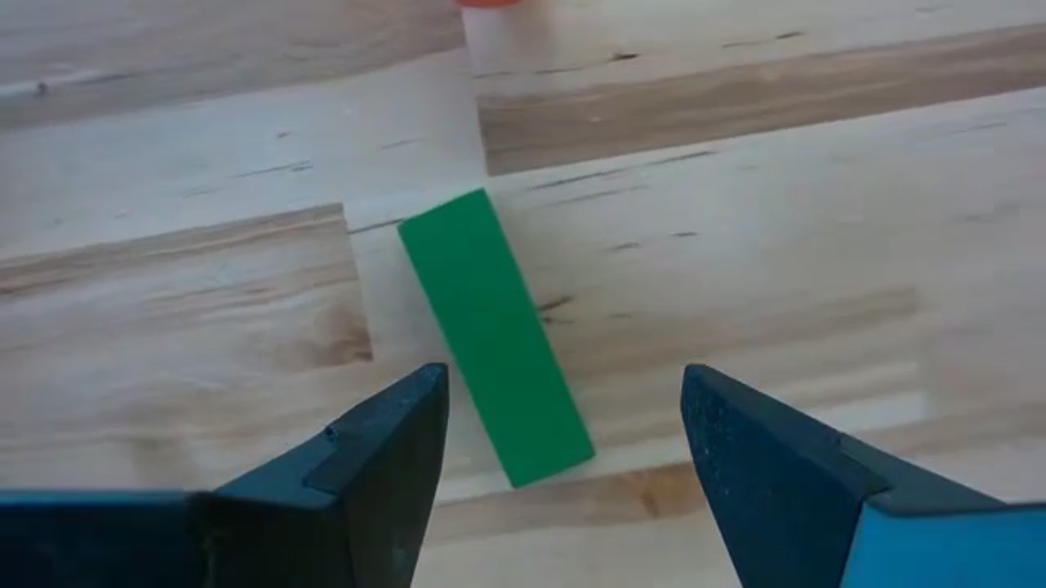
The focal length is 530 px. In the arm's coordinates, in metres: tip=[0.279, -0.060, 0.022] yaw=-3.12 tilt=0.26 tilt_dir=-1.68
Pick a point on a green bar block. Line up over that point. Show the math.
Green bar block: at (497, 340)
Spot straight below the gripper: (563, 363)
Offset right in the picture ≈ -0.017 m
Offset up in the picture ≈ 0.006 m
Picture right, in the arm's axes = (cos(yaw), sin(yaw)) = (cos(-3.12), sin(-3.12)) = (-1.000, -0.022)
Picture up, in the arm's axes = (-sin(yaw), cos(yaw)) = (0.022, -1.000)
Move = offset right × picture right + offset up × picture up = -0.017 × (-1.000, -0.022) + 0.006 × (0.022, -1.000) = (0.017, -0.006) m
Target = tip + move = (0.279, -0.060) + (0.017, -0.006) = (0.296, -0.066) m
Length of the move = √(0.017² + (-0.006)²) = 0.018 m
Lined up to begin with (within 0.02 m)? 0.018 < 0.02, so yes
